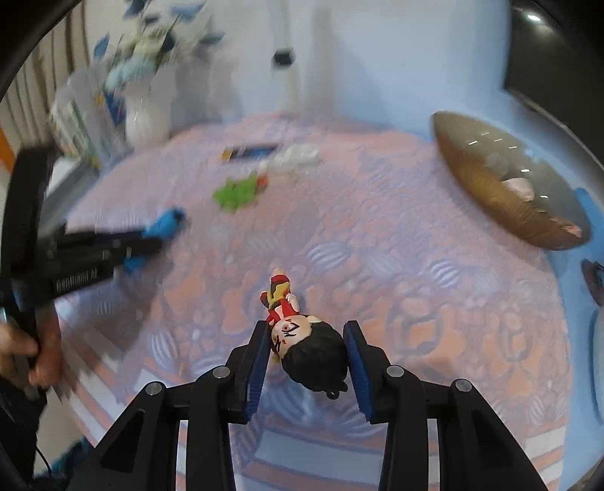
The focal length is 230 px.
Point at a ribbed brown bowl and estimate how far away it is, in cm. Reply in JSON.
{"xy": [468, 144], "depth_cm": 24.9}
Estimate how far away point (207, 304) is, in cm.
16.4
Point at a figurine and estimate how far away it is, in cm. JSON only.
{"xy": [311, 350], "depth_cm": 9.8}
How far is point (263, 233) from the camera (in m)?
0.203
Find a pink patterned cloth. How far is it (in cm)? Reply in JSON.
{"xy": [376, 237], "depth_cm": 19.3}
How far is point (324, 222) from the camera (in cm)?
20.7
